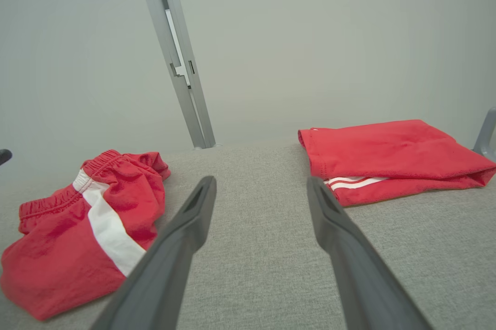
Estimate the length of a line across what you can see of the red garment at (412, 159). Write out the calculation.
Real size ~ 20.7 cm
Endpoints: (310, 168), (478, 154)
Size in pixels = sqrt((478 - 310)**2 + (168 - 154)**2) = 169 px
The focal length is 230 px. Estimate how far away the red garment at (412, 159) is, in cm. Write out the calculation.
Depth = focal length * real size / size in pixels = 230 * 20.7 / 169 = 28.2 cm
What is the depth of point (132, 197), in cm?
24.8
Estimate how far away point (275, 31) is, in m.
0.596
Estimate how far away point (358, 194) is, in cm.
25.5
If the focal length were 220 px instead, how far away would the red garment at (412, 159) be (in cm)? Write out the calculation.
Depth = focal length * real size / size in pixels = 220 * 20.7 / 169 = 26.9 cm
